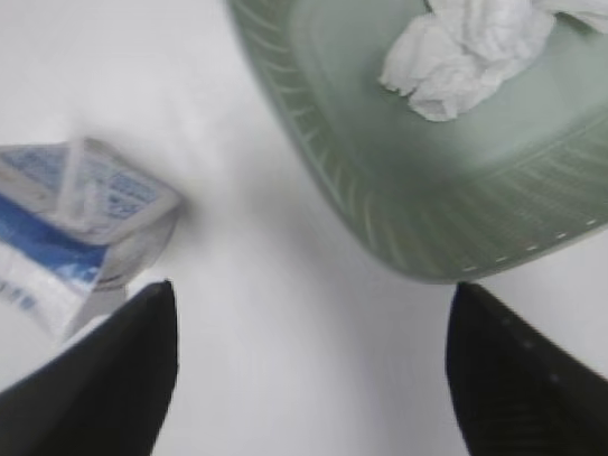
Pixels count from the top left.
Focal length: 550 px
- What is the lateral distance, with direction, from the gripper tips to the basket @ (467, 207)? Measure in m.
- 0.071 metres to the right
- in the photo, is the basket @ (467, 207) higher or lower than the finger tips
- higher
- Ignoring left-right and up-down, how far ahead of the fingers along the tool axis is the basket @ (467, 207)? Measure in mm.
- around 126 millimetres
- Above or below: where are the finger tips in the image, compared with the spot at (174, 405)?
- above
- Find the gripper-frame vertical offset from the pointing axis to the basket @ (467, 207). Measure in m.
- 0.027 metres down
